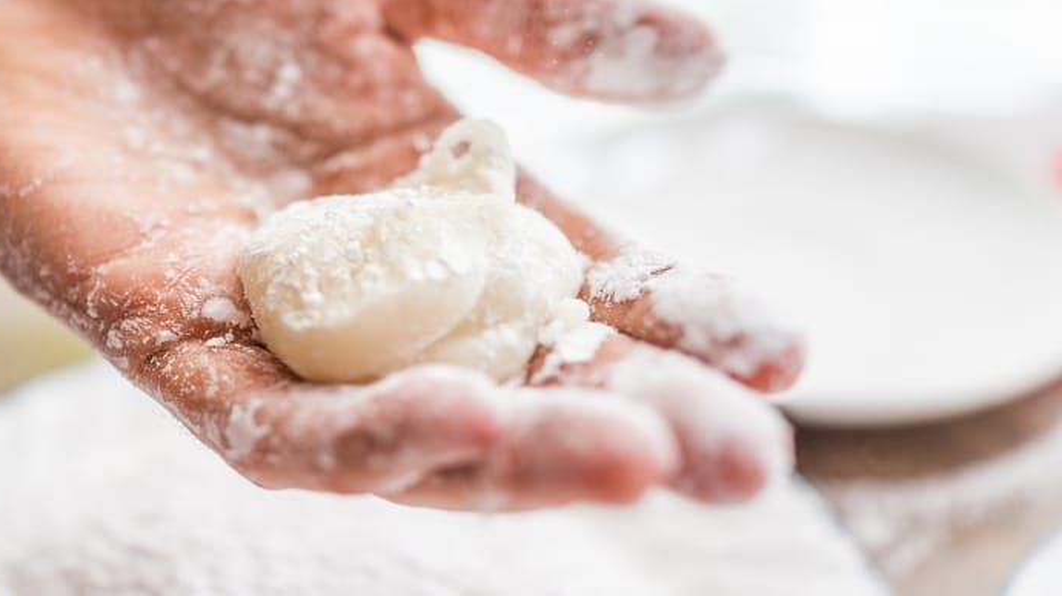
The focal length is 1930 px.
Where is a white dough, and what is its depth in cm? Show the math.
Location: (414, 271)
Edge pixels: (251, 304), (564, 237)
Size in pixels = √((564 − 251)² + (304 − 237)²) = 320 px
True size ≈ 5.5 cm
Distance from the camera = focal length × true size / size in pixels = 1930 × 5.5 / 320 = 33.2 cm
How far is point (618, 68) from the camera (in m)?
0.366
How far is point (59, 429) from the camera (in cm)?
48.0
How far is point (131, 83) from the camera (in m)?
0.394
